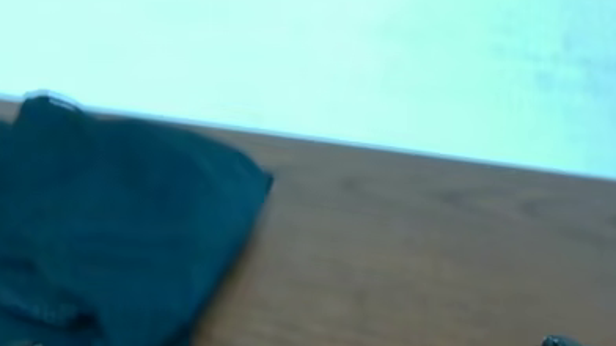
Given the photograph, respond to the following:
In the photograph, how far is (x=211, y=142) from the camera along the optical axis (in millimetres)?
439

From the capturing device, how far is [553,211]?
1.869 ft

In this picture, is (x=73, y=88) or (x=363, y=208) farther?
(x=73, y=88)

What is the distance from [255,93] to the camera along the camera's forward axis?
626mm

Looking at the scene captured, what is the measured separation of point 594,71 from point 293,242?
0.41 m

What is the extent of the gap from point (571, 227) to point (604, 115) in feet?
0.54

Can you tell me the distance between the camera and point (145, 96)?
63.7 centimetres

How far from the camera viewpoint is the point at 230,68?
24.19 inches

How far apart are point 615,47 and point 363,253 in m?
0.39

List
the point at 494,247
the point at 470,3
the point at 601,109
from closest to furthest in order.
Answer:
the point at 494,247
the point at 470,3
the point at 601,109

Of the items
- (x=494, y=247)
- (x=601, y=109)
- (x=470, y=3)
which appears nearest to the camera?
(x=494, y=247)

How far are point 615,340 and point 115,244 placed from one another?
1.263 feet

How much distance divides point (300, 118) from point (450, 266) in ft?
0.89

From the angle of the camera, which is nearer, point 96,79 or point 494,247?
point 494,247

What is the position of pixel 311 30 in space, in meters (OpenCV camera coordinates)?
(0.004, -0.162, 0.588)

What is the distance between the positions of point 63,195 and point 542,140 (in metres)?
0.54

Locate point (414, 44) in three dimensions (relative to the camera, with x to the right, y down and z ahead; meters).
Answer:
(0.120, -0.146, 0.589)

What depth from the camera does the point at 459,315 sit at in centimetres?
40.3

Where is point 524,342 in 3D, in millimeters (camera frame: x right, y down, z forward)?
(163, 128, 387)

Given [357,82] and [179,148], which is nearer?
[179,148]

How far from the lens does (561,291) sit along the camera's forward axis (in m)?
0.45

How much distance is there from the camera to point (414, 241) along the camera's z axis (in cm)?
48.3

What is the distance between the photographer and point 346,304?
0.40m
